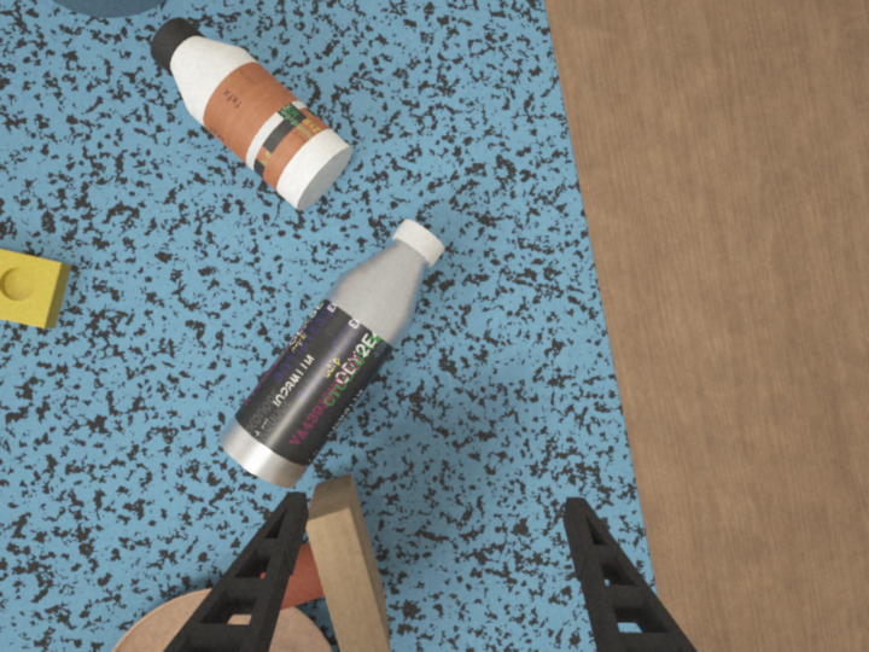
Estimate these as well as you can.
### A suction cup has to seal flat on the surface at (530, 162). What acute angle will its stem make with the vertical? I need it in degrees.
0

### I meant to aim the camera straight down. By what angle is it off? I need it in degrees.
8

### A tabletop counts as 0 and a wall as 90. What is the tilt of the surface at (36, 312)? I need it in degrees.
0

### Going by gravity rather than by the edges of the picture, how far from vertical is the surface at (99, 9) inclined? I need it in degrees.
5

